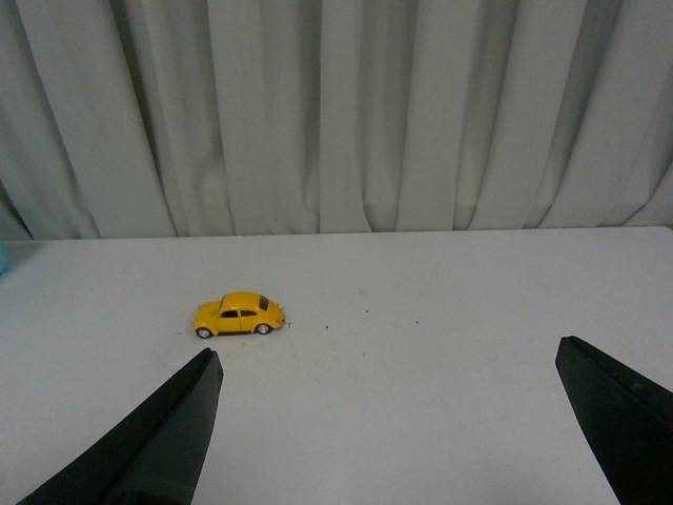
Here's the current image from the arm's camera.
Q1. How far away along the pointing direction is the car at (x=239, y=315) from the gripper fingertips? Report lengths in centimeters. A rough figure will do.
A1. The car at (x=239, y=315) is 29 cm ahead.

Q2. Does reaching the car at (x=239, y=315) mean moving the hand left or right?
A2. Easy: left.

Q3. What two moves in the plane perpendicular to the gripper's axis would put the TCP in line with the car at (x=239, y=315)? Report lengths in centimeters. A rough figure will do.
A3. It's 12 cm left and 21 cm down in the gripper's frame.

